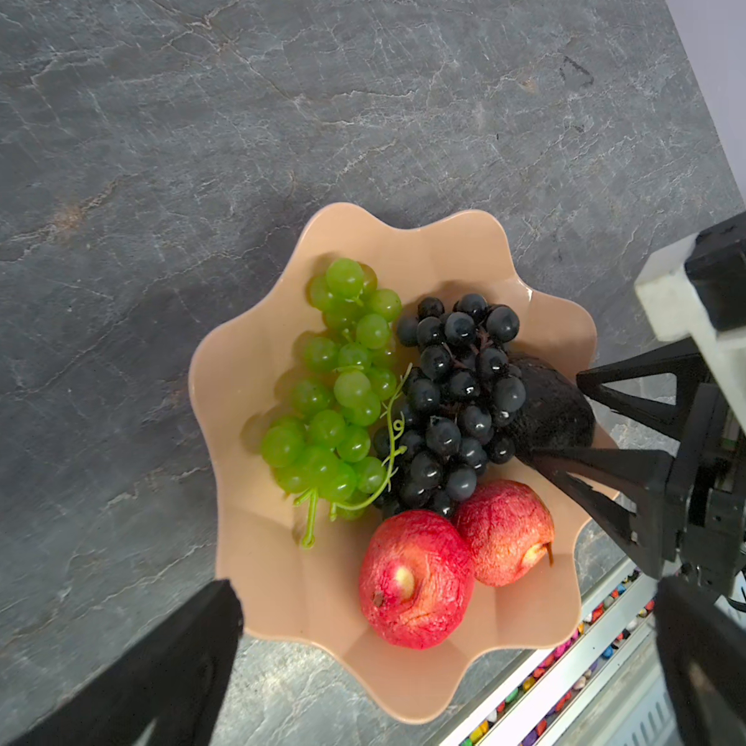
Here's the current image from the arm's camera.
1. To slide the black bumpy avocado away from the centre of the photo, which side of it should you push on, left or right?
Left
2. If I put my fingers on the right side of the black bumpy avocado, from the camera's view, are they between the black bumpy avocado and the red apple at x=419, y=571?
No
